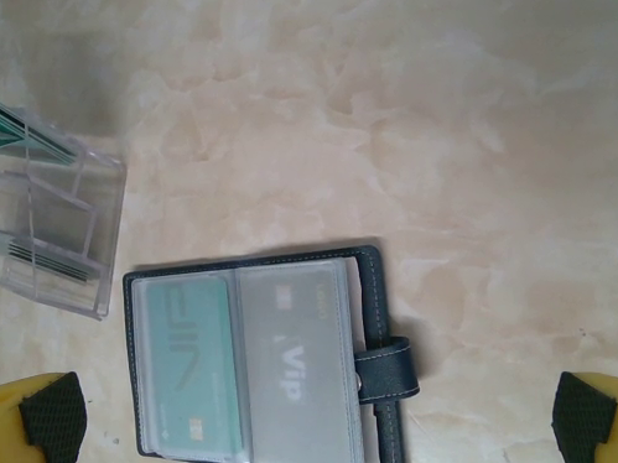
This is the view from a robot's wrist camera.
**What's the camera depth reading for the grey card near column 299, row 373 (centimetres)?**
It's 22.2 centimetres away.

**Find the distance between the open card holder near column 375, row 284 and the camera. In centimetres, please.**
The depth is 21.2 centimetres.

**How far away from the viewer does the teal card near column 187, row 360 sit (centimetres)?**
25.5 centimetres.

